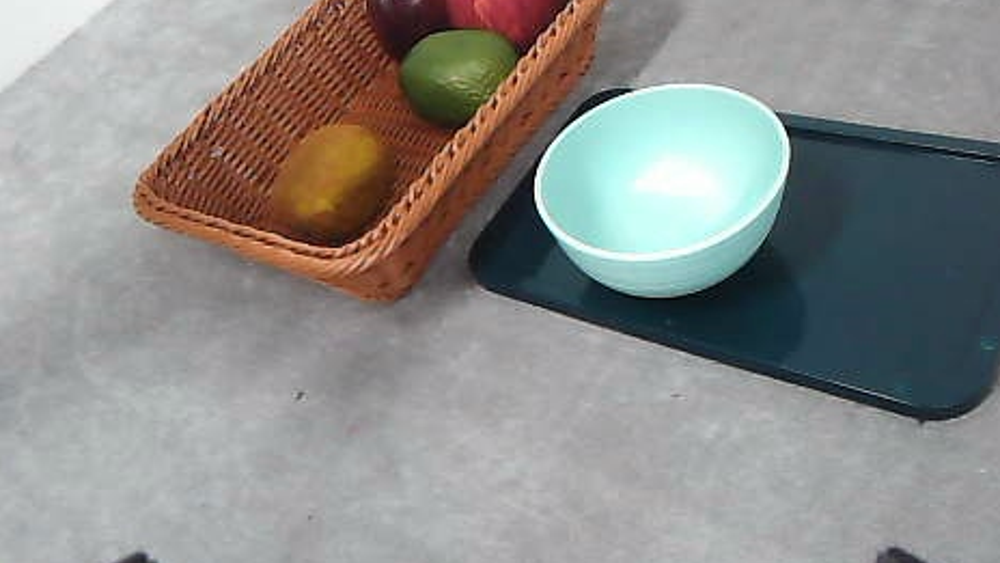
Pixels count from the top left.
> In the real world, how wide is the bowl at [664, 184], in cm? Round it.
12 cm.
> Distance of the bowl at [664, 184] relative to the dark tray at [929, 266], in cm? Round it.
14 cm.
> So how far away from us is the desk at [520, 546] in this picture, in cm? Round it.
42 cm.
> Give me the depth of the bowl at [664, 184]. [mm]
508 mm.
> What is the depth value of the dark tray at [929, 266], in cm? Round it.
45 cm.
